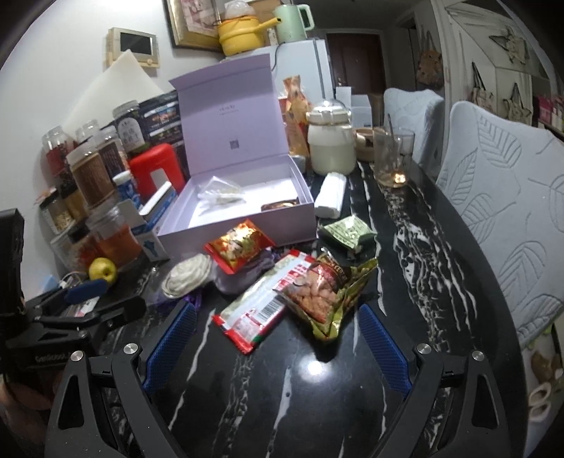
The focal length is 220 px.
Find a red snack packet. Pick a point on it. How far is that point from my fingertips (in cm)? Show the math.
Where the fingertips would meet: pixel (279, 300), depth ≈ 12.9 cm
Red snack packet: pixel (245, 240), depth ≈ 23.1 cm
Ahead = object depth - fingertip depth = 23.1 - 12.9 = 10.2 cm
Right of the fingertips ≈ -3.5 cm
Down from the fingertips ≈ -3.6 cm
Distance = √(ahead² + right² + down²) = √(10.2² + (-3.5)² + (-3.6)²) = 11.4 cm
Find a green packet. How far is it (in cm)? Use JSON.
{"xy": [349, 231], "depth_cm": 27.1}
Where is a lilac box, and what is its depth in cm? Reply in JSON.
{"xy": [230, 109], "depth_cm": 40.2}
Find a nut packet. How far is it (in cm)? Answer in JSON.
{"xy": [335, 286], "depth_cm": 18.4}
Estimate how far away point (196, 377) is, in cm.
17.0
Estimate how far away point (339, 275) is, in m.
0.187
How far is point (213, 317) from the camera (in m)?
0.217
